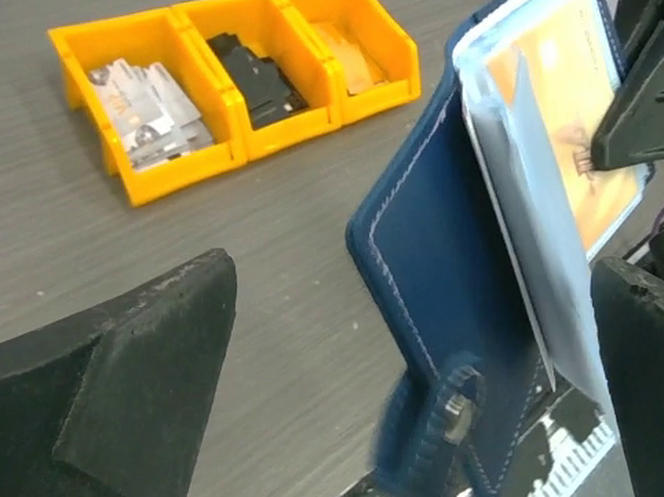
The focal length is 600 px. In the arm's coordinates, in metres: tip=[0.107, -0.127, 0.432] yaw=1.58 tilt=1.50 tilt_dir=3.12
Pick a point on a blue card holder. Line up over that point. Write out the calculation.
Blue card holder: at (427, 242)
Spot straight below the gripper: (411, 263)
Offset right in the picture ≈ 0.004 m
Offset up in the picture ≈ 0.005 m
Picture right, in the arm's axes = (cos(yaw), sin(yaw)) = (cos(1.58), sin(1.58)) = (-0.009, 1.000)
Picture up, in the arm's axes = (-sin(yaw), cos(yaw)) = (-1.000, -0.009)
Move = offset right × picture right + offset up × picture up = 0.004 × (-0.009, 1.000) + 0.005 × (-1.000, -0.009) = (-0.005, 0.004) m
Target = tip + move = (0.107, -0.127) + (-0.005, 0.004) = (0.102, -0.123) m
Distance to move = √((-0.005)² + 0.004²) = 0.006 m
Already lined up (within 0.02 m)? 0.006 < 0.02, so yes
